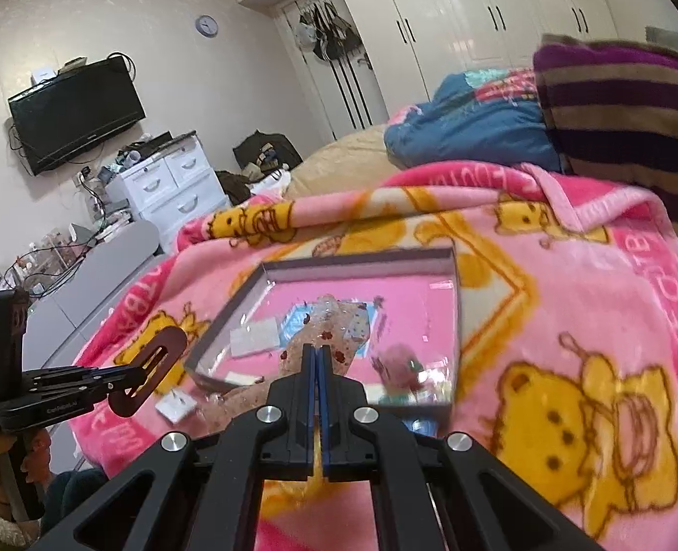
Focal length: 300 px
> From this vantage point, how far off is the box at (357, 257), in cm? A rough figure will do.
Maybe 43 centimetres.
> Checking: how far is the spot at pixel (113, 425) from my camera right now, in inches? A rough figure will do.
I'd say 12 inches.
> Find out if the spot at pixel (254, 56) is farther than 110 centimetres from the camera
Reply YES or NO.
YES
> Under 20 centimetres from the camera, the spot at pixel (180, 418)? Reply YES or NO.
NO
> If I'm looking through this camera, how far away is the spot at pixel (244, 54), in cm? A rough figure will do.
Roughly 216 centimetres from the viewpoint.
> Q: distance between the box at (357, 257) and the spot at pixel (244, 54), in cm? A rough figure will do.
About 281 centimetres apart.
